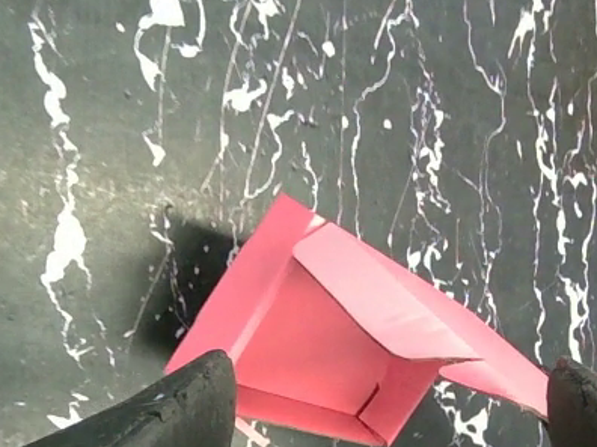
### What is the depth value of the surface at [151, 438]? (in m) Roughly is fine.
0.10

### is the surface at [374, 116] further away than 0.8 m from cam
No.

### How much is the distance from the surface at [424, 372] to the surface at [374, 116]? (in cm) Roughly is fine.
13

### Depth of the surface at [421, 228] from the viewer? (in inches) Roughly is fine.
14

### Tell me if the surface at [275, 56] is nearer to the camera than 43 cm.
Yes.

